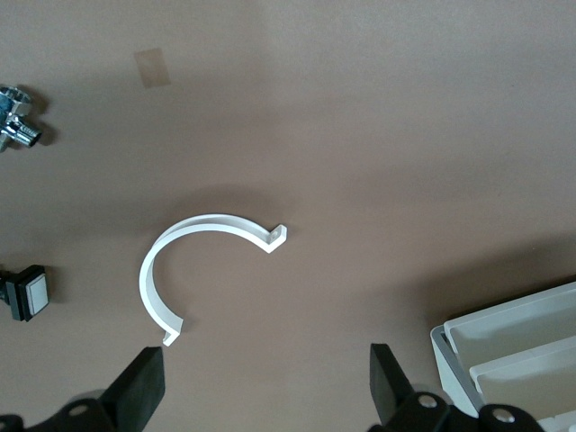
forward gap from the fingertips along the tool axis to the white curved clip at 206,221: 0.198 m.
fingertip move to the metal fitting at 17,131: Left: 0.224 m; up: 0.126 m; forward: 0.143 m.
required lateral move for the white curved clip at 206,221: Left.
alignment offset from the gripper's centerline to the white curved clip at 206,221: Left: 0.077 m; up: 0.043 m.
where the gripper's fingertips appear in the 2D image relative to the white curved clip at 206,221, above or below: Below.
